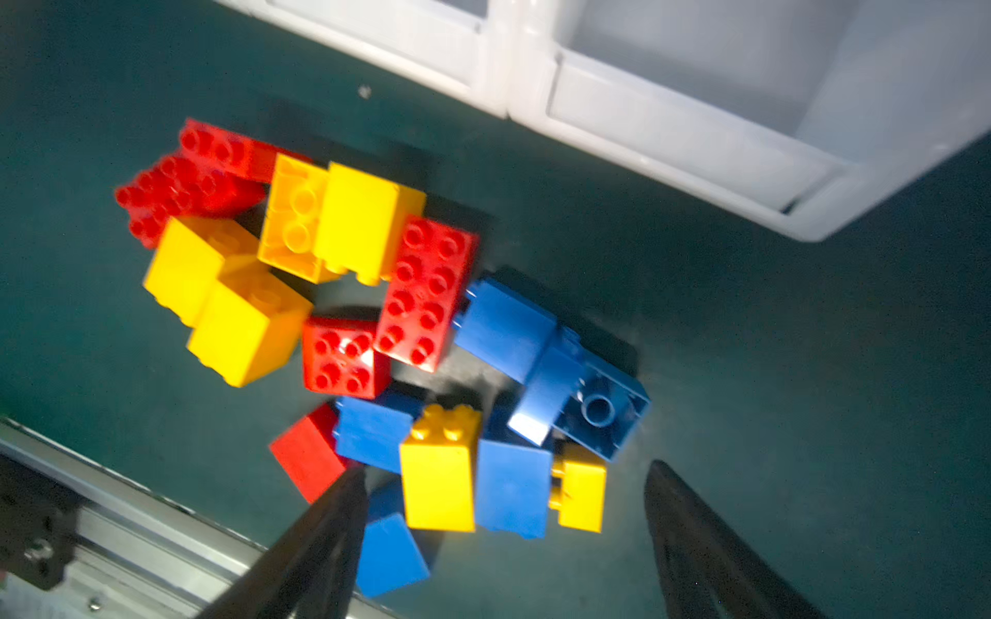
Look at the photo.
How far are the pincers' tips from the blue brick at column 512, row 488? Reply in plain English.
6.8 centimeters away.
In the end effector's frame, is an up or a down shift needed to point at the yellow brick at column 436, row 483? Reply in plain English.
In the end effector's frame, the vertical direction toward the yellow brick at column 436, row 483 is down.
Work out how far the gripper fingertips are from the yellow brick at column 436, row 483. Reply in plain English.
The fingertips are 7.6 centimeters from the yellow brick at column 436, row 483.
